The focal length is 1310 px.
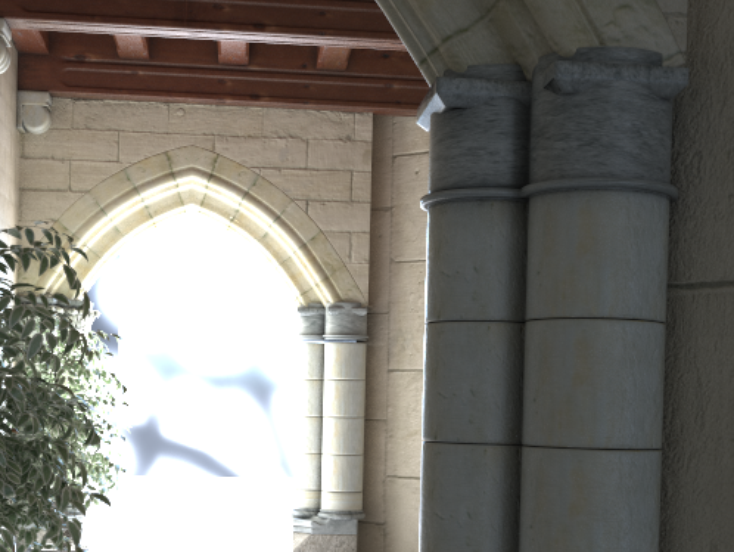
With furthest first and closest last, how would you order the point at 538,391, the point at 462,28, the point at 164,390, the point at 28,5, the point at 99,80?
1. the point at 164,390
2. the point at 99,80
3. the point at 28,5
4. the point at 462,28
5. the point at 538,391

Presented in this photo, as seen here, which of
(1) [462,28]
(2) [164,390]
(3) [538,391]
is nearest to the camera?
(3) [538,391]

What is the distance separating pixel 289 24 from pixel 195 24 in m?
0.46

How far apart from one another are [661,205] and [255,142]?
19.6 feet

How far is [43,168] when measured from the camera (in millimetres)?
8049

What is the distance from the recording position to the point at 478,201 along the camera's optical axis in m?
2.50

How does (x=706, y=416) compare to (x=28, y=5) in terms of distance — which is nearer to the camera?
(x=706, y=416)

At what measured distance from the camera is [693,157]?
2.46 metres

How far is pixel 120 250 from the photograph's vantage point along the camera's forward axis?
27.1 ft

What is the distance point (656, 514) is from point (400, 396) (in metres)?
5.88

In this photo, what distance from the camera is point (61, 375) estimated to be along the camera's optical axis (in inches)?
266

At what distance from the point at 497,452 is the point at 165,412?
7.61 m

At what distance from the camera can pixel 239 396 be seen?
9880 mm

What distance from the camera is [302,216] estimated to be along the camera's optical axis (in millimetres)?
8178

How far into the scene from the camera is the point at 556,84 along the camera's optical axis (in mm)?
2367

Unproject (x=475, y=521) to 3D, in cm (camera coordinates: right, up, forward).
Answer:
(20, -46, 243)

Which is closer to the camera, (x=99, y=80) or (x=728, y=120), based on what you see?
(x=728, y=120)

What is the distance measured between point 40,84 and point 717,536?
639 cm

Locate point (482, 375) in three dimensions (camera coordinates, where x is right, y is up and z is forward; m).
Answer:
(0.22, -0.19, 2.46)

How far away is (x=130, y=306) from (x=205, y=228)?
0.82 metres

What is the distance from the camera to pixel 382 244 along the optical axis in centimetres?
841

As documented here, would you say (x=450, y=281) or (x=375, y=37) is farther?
(x=375, y=37)

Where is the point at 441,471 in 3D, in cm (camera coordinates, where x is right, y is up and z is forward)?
(14, -37, 248)
